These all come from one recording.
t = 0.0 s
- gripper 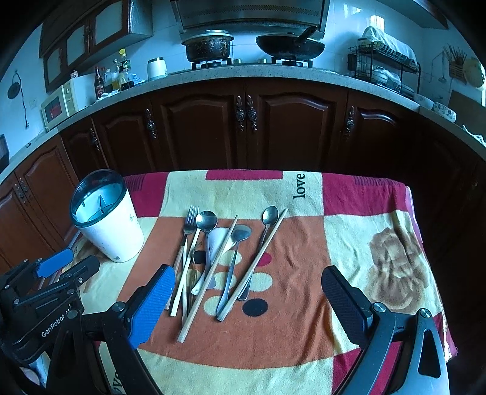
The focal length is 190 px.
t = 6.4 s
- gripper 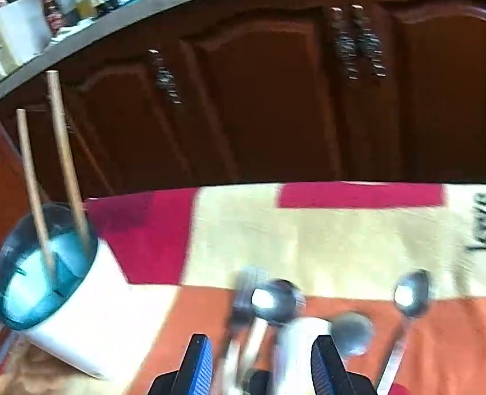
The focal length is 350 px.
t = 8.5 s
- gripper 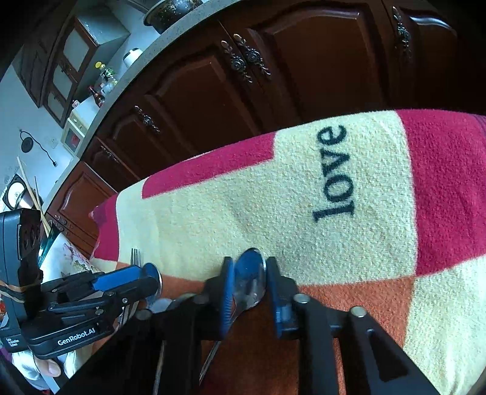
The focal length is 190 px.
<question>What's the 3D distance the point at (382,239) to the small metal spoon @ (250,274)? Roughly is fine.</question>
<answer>Approximately 8 cm.</answer>
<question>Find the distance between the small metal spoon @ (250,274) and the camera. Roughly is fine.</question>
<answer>12 cm from the camera.</answer>
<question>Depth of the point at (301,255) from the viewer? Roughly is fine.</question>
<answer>It's about 11 cm away.</answer>
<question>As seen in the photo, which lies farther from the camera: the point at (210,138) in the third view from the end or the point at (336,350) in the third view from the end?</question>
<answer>The point at (210,138) in the third view from the end is further.</answer>
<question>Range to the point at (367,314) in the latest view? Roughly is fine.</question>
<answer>6 cm from the camera.</answer>
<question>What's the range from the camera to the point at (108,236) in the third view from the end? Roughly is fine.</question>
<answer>Estimated at 24 cm.</answer>
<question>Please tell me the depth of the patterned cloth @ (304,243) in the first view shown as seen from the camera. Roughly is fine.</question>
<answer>About 32 cm.</answer>
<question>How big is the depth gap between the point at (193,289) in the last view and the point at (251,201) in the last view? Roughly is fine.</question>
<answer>Depth difference is 2 cm.</answer>
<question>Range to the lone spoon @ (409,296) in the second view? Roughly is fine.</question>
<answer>Roughly 27 cm from the viewpoint.</answer>
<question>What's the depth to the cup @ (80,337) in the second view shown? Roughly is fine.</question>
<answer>I'd estimate 25 cm.</answer>
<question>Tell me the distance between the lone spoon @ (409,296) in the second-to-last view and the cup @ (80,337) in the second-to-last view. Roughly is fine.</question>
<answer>Roughly 28 cm.</answer>
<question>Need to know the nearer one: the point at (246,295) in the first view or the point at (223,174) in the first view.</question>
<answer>The nearer one is the point at (246,295) in the first view.</answer>
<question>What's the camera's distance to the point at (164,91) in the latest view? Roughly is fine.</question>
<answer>Approximately 46 cm.</answer>
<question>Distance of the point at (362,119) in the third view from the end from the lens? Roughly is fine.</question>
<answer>The point at (362,119) in the third view from the end sits about 59 cm away.</answer>
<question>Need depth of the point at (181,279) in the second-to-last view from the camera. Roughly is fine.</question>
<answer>37 cm from the camera.</answer>
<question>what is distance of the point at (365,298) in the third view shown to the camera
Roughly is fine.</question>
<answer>I'd estimate 8 cm.</answer>
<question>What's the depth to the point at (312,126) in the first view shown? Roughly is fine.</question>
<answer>Maybe 65 cm.</answer>
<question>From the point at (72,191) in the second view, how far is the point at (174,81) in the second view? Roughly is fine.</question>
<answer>About 56 cm, straight-line.</answer>
